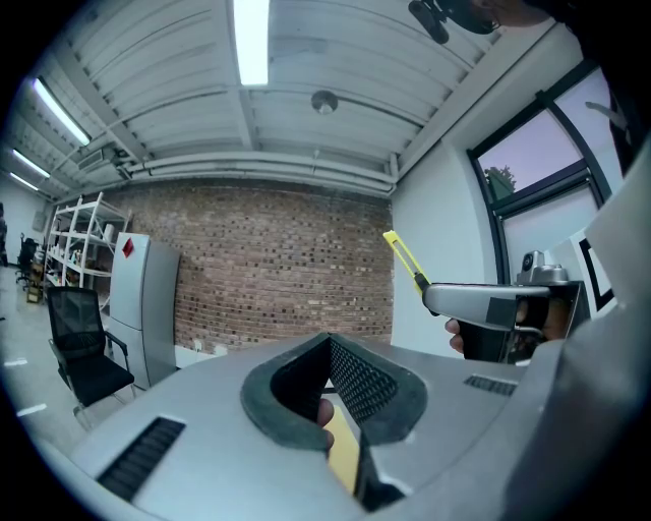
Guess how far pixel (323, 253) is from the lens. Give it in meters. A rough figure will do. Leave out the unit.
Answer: 1.70
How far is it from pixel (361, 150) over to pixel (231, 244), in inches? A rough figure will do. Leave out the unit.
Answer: 73
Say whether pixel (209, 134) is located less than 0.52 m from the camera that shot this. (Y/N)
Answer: N
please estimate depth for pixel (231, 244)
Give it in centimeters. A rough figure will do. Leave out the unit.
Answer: 152
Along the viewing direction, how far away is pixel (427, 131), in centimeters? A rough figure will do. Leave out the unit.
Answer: 107
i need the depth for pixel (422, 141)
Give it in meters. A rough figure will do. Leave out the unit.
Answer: 1.16
